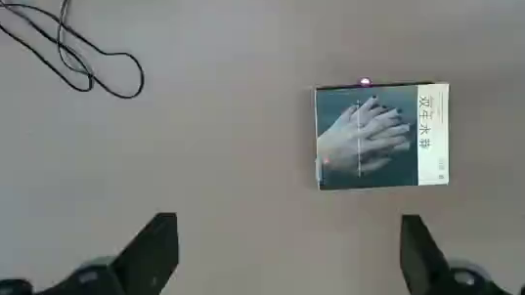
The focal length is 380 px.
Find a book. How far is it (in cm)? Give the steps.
Position in the image: (382, 135)
Endpoints: (316, 135), (448, 135)
Span in pixels = 448 - 316 = 132 px
True span ≈ 21.1 cm
Distance = focal length · true span / span in pixels = 380 · 21.1 / 132 = 60.7 cm
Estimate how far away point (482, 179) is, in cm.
62.6
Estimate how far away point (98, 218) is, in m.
0.66
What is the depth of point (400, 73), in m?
0.60
